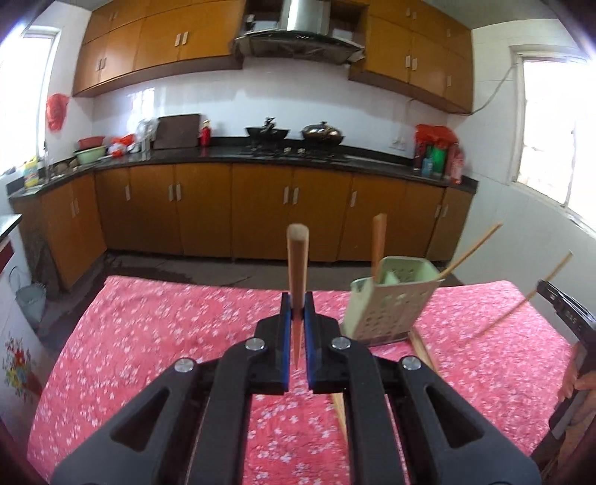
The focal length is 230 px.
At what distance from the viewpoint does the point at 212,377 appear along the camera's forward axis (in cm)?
6.2

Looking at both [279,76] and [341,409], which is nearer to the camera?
[341,409]

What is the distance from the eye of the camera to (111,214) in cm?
129.2

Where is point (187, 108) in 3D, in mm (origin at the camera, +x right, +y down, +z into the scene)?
(-906, -1128, 1508)

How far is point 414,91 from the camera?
1383 mm

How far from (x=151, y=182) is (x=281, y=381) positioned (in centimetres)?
156.8

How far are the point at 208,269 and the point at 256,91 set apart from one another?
142.0cm

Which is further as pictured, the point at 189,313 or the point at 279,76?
the point at 279,76

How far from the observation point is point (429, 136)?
159.0cm

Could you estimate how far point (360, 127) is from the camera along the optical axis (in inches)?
67.76

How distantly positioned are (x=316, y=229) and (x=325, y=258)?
246 mm

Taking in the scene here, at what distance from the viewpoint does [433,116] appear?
167.7 centimetres

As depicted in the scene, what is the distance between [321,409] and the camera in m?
0.238

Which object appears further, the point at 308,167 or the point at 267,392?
the point at 308,167

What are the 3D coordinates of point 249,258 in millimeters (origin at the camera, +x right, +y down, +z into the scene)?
(-330, 106, 1588)

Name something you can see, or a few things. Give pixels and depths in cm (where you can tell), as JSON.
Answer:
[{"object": "bamboo chopstick", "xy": [297, 261]}, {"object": "red floral cloth", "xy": [149, 336], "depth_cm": 29.2}, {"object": "perforated grey-green utensil holder", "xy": [387, 302], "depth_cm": 28.8}]

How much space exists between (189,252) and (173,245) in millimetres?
131

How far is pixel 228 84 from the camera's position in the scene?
1.465 metres
